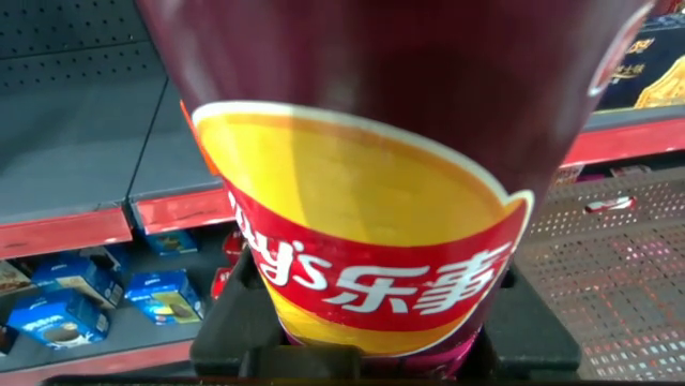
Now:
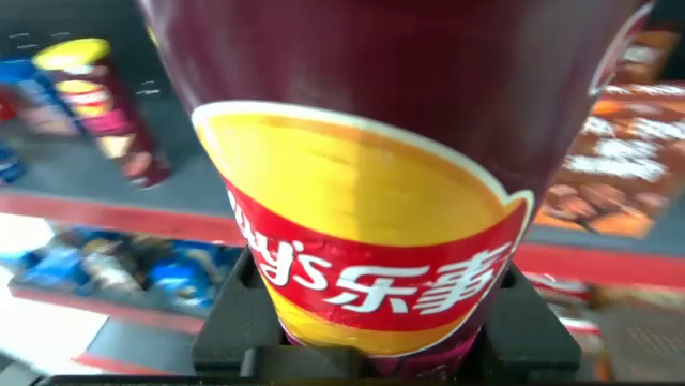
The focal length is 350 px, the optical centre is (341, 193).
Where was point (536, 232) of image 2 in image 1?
hidden
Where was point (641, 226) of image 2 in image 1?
hidden
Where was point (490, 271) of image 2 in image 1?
on the gripper
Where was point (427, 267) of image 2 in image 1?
on the gripper
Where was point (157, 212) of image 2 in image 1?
out of view
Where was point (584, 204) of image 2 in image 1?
hidden
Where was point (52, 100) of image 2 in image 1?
out of view
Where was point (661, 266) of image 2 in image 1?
hidden
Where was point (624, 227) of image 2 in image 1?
hidden
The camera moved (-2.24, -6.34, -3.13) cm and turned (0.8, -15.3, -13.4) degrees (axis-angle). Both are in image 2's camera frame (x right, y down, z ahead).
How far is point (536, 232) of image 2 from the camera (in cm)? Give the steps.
Match in image 1: hidden, so can't triangulate
Depth by eye ~ 41.1 cm
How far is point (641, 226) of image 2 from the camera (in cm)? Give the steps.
Match in image 1: hidden, so can't triangulate
Depth by eye ~ 38.1 cm
